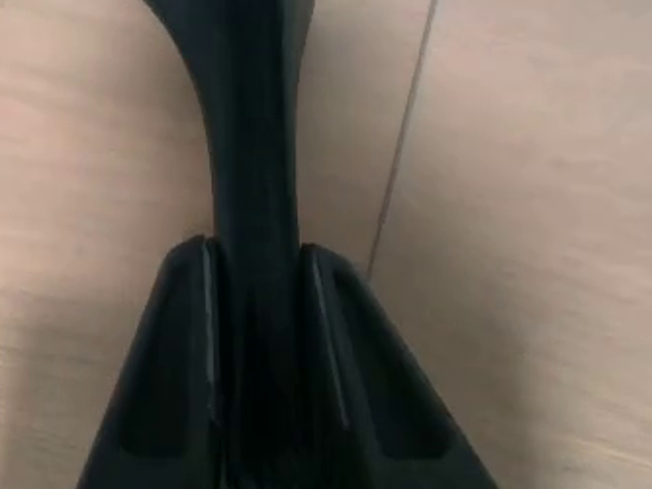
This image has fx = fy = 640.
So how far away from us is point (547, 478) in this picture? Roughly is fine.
About 15 cm.

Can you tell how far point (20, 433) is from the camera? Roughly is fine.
About 13 cm.

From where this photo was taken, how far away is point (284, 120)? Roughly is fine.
About 13 cm.

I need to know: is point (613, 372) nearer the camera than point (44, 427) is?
No.

